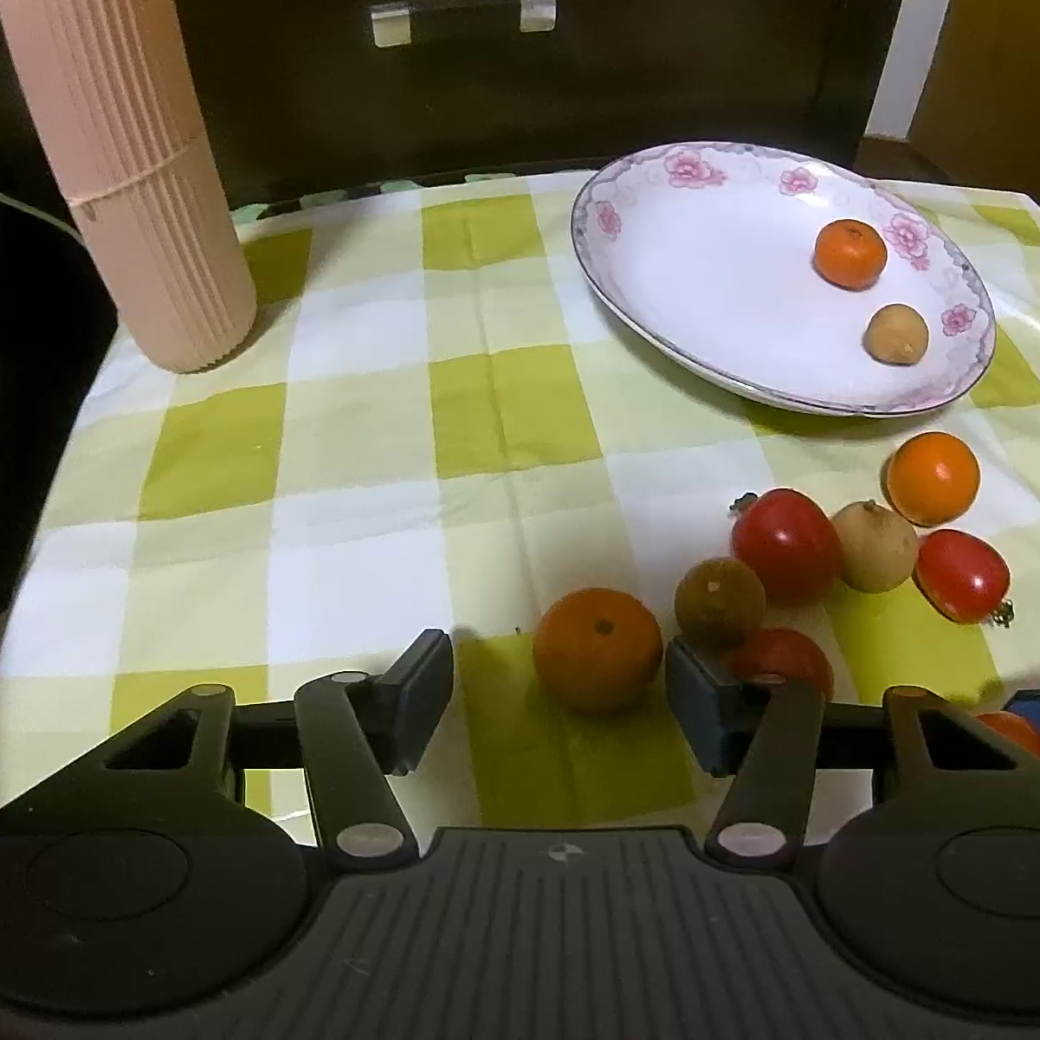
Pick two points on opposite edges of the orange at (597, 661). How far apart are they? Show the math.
True size ~ 3.2 cm
Opposite edges: (597, 588), (597, 711)
Size in pixels = 711 - 588 = 123 px
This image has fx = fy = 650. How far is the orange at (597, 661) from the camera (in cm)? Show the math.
Depth = focal length * true size / size in pixels = 650 * 3.2 / 123 = 16.9 cm
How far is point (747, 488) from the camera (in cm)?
21.4
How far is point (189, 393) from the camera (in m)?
0.232
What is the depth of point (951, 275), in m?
0.246
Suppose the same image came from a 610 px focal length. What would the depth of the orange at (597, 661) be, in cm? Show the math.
Depth = focal length * true size / size in pixels = 610 * 3.2 / 123 = 15.9 cm
